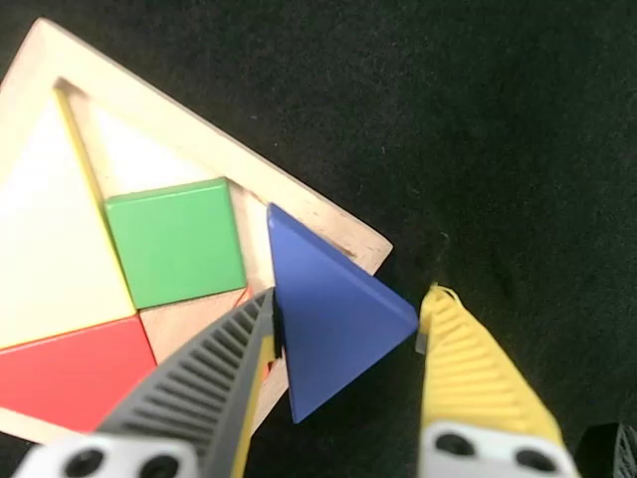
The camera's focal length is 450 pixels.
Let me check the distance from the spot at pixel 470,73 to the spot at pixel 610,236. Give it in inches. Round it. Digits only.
4
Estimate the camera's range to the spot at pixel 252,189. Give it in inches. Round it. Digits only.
6
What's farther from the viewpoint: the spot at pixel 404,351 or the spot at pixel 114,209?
spot at pixel 404,351
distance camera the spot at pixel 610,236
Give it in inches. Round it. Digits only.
7
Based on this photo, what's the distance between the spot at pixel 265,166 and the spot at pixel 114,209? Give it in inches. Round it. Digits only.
2
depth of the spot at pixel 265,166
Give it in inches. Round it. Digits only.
5
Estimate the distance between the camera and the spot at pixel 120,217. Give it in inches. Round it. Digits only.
5
